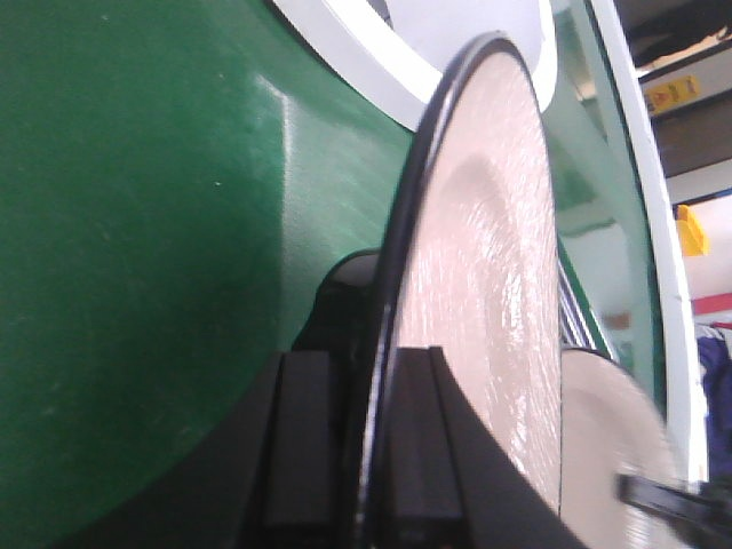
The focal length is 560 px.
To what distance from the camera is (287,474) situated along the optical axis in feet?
0.273

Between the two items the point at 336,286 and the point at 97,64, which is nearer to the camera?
the point at 336,286

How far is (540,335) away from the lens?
0.243 meters

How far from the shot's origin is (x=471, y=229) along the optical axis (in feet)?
0.662

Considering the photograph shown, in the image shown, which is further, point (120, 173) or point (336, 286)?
point (120, 173)

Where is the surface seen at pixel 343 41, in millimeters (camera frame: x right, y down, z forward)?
(-6, -140, 378)

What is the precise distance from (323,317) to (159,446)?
0.446 ft

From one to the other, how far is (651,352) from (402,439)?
0.976m

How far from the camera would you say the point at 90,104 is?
0.268 meters

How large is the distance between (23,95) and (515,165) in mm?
209

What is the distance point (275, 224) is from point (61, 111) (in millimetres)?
125

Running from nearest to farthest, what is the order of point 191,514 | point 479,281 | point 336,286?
point 191,514 → point 336,286 → point 479,281

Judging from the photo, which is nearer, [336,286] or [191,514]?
[191,514]

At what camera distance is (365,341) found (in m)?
0.097

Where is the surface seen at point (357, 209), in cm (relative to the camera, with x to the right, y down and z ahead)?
(0.3, -2.8, 39.2)

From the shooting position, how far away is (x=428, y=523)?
73 millimetres

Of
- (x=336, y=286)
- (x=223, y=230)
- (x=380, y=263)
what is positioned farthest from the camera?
(x=223, y=230)

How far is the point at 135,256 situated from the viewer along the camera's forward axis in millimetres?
262

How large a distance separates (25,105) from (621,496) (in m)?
0.387

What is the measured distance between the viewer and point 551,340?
0.250 meters

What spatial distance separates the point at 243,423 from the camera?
0.296 feet

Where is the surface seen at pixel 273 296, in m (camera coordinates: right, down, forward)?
(-0.044, 0.026, 0.315)
